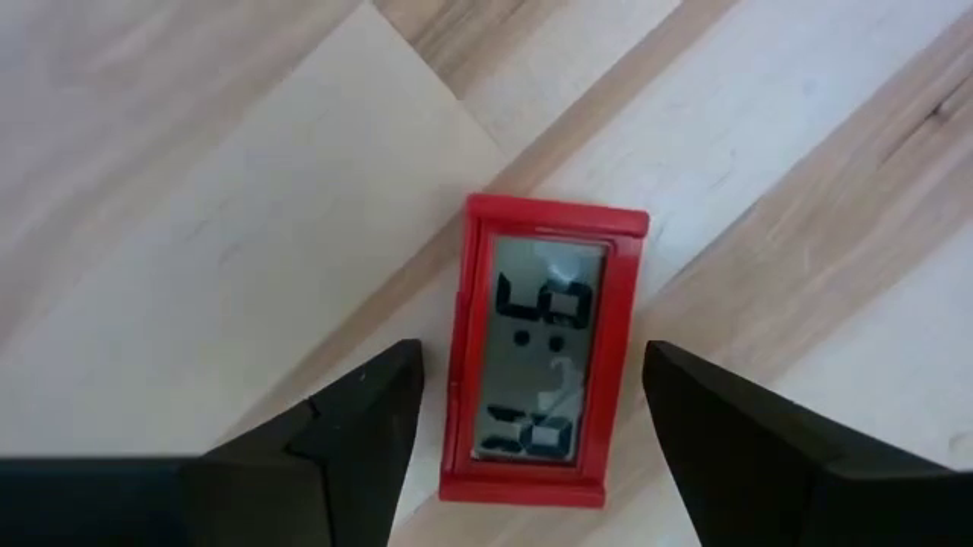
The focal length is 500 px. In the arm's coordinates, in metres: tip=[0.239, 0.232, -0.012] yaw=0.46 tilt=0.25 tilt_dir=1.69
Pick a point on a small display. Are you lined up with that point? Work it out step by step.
Small display: pixel (545, 278)
Going straight down, the gripper lands at: (534, 360)
Error right in the image ≈ 0.000 m
Error up in the image ≈ 0.019 m
Image right, in the arm's axes = (cos(yaw), sin(yaw)) = (cos(0.46), sin(0.46)) = (0.896, 0.444)
Image up, in the arm's axes = (-sin(yaw), cos(yaw)) = (-0.444, 0.896)
Move = error right × image right + error up × image up = 0.000 × (0.896, 0.444) + 0.019 × (-0.444, 0.896) = (-0.008, 0.017) m
Target = tip + move = (0.239, 0.232) + (-0.008, 0.017) = (0.231, 0.249) m
Length of the move = √((-0.008)² + 0.017²) = 0.019 m
Lined up (within 0.02 m)? 0.019 < 0.02, so yes
